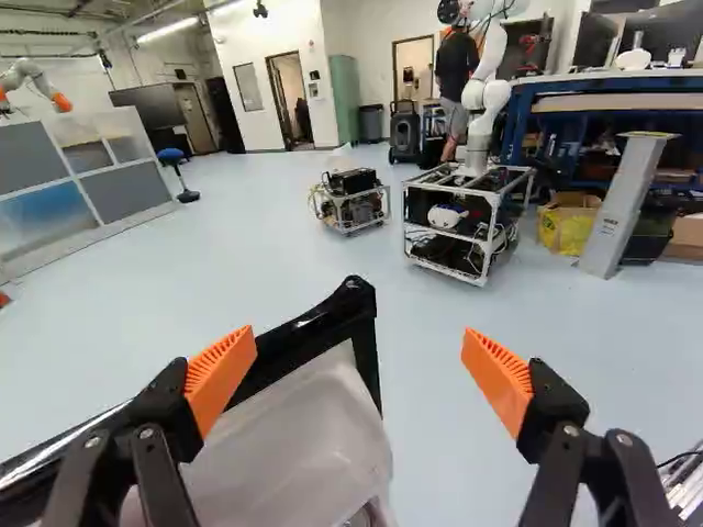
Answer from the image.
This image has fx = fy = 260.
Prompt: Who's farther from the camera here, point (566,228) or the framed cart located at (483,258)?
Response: point (566,228)

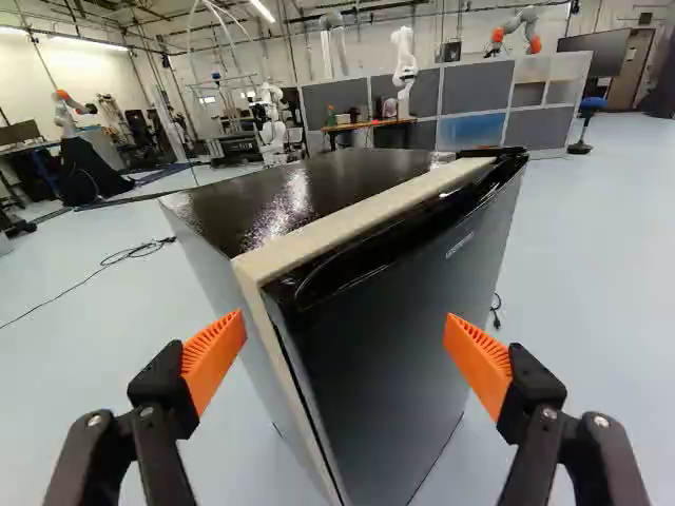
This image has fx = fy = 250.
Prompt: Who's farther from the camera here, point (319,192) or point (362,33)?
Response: point (362,33)

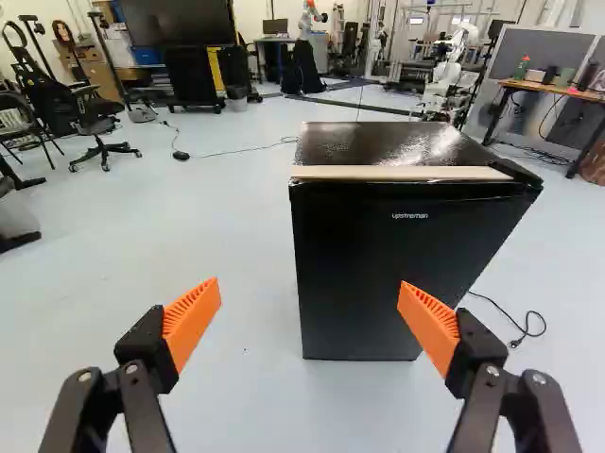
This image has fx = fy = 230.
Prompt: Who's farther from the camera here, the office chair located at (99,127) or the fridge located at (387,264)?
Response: the office chair

